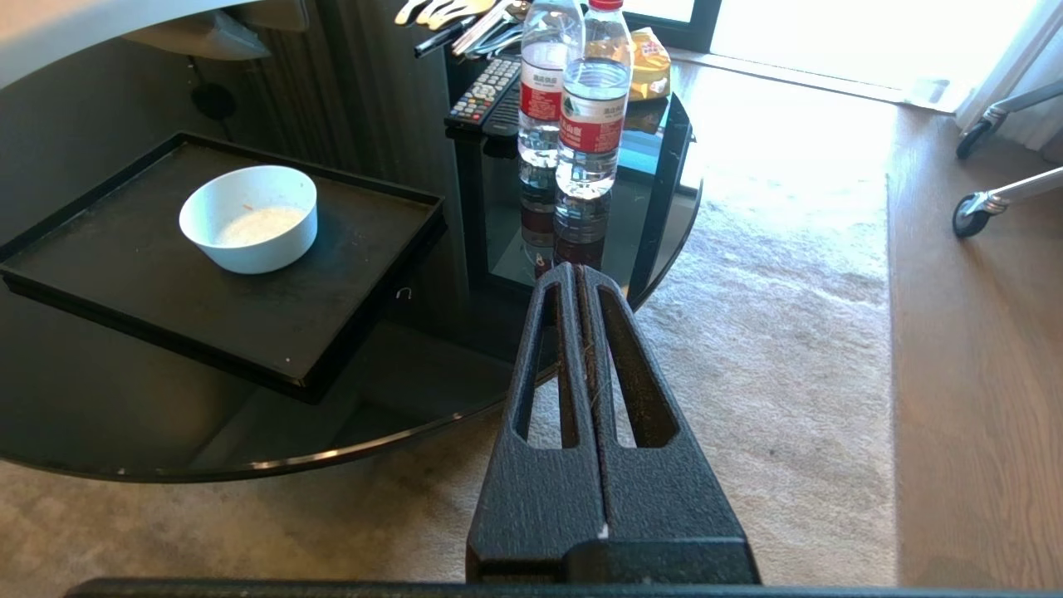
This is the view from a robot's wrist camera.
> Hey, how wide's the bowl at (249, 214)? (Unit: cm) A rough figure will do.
About 12 centimeters, judging by the image.
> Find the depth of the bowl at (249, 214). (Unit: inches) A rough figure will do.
Looks like 21 inches.
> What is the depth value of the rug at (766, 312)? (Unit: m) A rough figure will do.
Around 1.05 meters.
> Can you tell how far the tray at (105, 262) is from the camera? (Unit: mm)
I'd estimate 497 millimeters.
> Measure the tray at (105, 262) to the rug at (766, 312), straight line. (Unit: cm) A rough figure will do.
roughly 103 centimeters
